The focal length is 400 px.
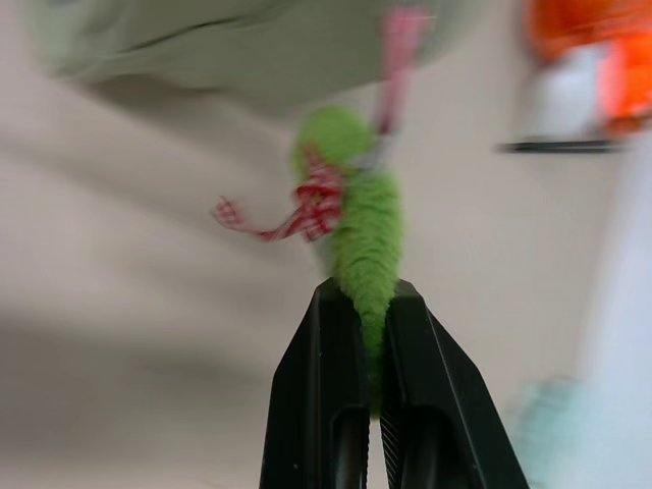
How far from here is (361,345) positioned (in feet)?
0.218

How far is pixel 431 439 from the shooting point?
0.062 m

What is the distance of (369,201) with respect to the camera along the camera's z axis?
0.260ft

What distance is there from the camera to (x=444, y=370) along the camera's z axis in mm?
65

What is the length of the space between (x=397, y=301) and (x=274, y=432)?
0.031 m

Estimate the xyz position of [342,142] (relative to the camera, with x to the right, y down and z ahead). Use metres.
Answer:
(0.005, -0.022, 0.088)

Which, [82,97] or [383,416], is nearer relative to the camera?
[383,416]

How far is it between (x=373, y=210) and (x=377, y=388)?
33mm

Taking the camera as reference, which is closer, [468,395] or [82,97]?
[468,395]

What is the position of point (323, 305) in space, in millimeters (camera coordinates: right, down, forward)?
(0, 11, 73)

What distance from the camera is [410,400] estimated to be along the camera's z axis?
0.199 ft

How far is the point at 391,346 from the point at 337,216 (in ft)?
0.091

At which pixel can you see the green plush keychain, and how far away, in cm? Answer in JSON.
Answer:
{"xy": [361, 238], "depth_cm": 7.7}

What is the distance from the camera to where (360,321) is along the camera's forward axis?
0.070 meters

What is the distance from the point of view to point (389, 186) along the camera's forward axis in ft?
0.266

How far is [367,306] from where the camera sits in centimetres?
7.2
